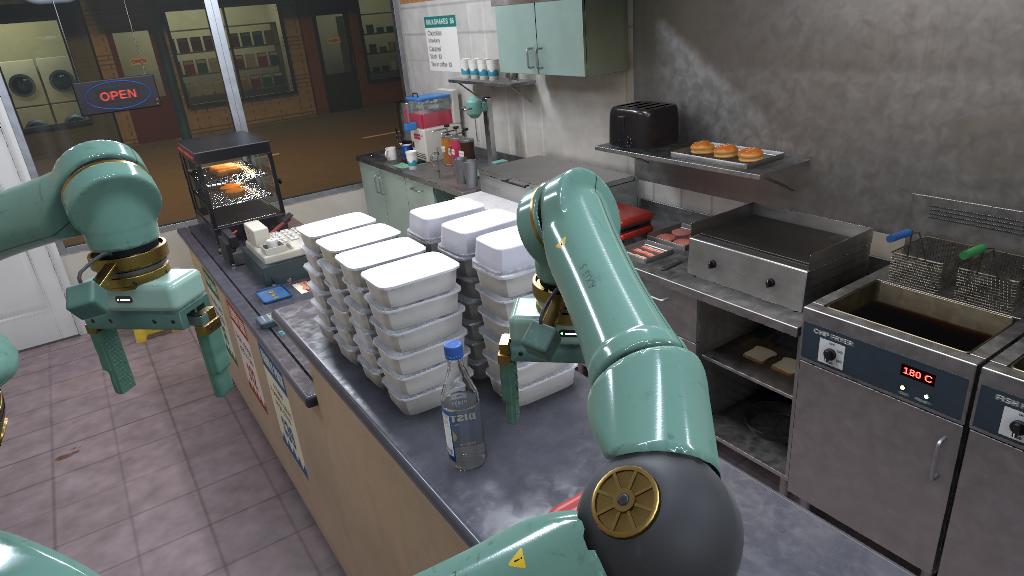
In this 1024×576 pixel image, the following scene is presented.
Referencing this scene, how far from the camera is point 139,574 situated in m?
2.631

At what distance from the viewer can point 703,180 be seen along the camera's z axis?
3.301 m

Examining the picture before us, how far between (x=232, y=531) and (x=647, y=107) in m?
2.677

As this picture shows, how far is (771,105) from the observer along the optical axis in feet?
9.404

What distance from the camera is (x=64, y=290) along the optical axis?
4.708 m

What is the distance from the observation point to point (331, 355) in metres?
1.600

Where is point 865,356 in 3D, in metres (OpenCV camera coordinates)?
(1.134, 0.220, 2.124)

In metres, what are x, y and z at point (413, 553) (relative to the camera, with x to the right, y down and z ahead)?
(-0.238, 0.640, 1.597)

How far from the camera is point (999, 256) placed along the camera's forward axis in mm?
2290

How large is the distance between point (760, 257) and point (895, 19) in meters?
0.953

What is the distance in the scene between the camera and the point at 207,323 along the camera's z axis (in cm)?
65.5

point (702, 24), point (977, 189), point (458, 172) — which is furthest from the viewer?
point (458, 172)

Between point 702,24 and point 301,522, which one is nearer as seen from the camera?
point 301,522

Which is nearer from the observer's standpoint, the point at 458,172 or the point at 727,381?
the point at 727,381

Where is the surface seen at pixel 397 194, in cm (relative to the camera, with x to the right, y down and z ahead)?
(-87.8, -71.7, 507.9)

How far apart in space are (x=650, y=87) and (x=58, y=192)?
125.20 inches

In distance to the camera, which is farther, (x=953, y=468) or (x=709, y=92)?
(x=709, y=92)

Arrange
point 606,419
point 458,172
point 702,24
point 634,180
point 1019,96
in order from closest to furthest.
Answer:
point 606,419 < point 1019,96 < point 702,24 < point 634,180 < point 458,172

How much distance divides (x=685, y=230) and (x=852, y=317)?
1.249m

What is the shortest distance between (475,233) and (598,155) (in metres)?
2.757

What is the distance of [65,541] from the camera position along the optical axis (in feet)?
9.325

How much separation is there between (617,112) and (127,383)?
2877mm

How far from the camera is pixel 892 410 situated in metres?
2.111
